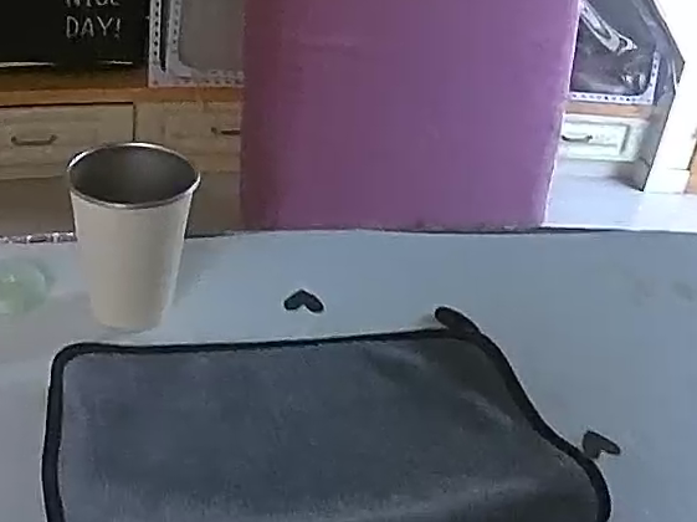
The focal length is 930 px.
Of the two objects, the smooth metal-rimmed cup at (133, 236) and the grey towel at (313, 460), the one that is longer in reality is the grey towel.
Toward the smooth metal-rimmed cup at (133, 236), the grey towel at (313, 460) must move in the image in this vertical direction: up.
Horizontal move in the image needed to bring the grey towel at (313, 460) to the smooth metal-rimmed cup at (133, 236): left.
